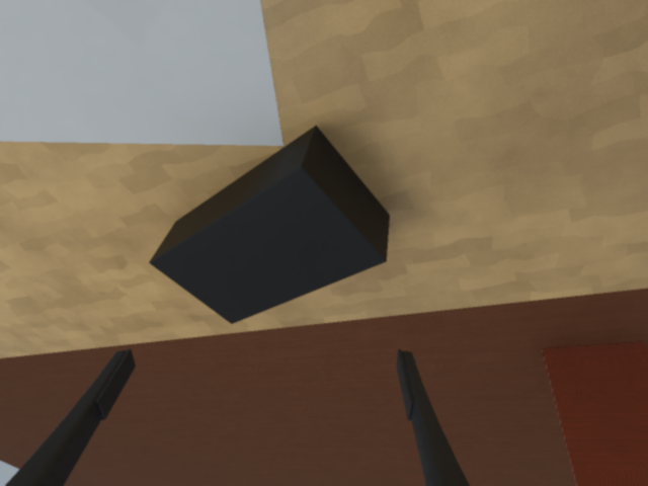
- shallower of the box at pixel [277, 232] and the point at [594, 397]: the box at pixel [277, 232]
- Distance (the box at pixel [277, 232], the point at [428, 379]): 1.6 m
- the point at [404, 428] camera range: 2.0 m
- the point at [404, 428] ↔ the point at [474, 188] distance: 2.0 m
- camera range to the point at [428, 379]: 1.7 m
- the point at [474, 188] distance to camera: 0.2 m
